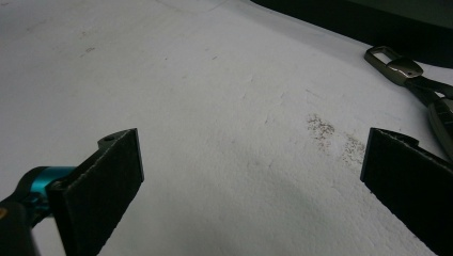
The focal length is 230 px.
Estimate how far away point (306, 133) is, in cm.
15.3
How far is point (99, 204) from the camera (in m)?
0.066
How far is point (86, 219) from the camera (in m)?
0.060
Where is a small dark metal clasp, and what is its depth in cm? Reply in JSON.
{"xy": [402, 69], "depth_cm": 16.8}
